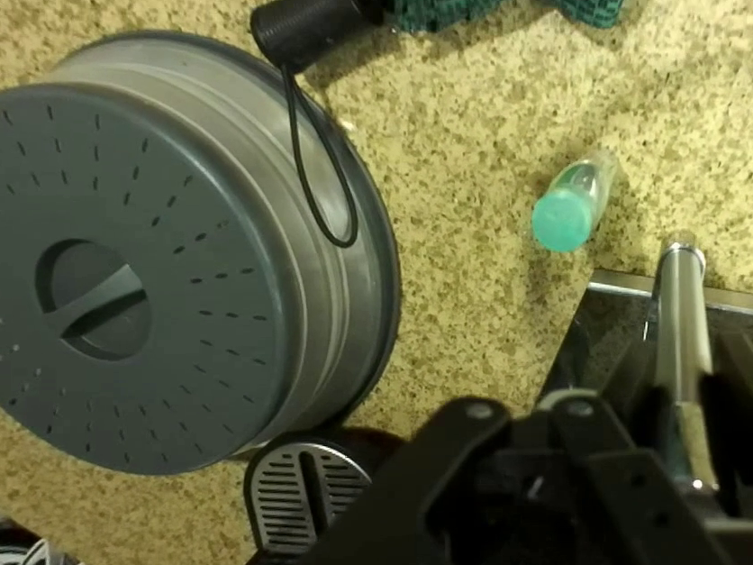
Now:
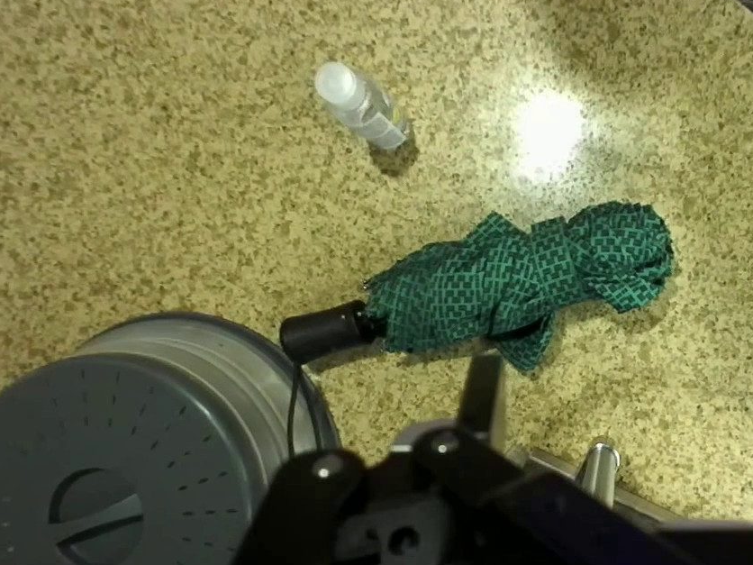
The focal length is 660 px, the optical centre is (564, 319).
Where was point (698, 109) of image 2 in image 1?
out of view
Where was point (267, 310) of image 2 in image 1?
[235, 9]
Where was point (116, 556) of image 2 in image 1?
[135, 342]
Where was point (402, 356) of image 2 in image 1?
[426, 45]
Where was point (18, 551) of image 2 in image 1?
[26, 349]
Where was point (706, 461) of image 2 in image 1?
out of view
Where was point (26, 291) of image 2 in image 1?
out of view
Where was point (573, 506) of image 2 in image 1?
on the gripper
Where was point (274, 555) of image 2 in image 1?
on the gripper
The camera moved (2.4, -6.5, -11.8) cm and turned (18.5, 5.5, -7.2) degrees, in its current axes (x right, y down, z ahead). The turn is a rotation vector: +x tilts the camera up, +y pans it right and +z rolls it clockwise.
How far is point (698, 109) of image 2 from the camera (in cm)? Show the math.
Match in image 1: out of view, so can't triangulate
Depth ≈ 47.1 cm
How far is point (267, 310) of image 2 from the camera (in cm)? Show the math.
Match in image 1: (235, 9)
Lens distortion: small
Without the rotation = (235, 9) rotated by (-18.5, -5.5, 7.2) degrees = (217, 194)
Shift in y = 194 - 310 = -116 px
Pixels from centre = 194 - 319 = -125 px
Depth = (focal length · move down - pixels from centre · move ahead) / shift = (660 · (-6.5) - (-125) · (-11.8)) / (-116) = (-4290 - 1475) / (-116) = -5765 / (-116) = 49.7 cm
